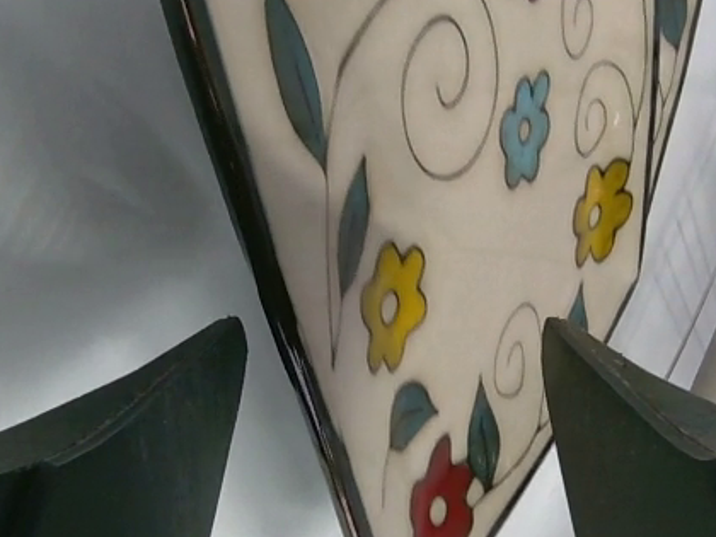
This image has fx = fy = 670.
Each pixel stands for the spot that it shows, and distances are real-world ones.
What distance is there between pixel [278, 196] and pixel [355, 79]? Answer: Approx. 1.2 inches.
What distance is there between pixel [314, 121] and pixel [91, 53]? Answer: Approx. 1.8 inches.
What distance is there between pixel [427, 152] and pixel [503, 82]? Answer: Approx. 1.5 inches.
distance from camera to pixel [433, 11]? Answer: Approx. 6.0 inches.
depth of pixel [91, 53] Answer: Approx. 5.2 inches.
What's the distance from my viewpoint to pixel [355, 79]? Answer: Approx. 5.4 inches.
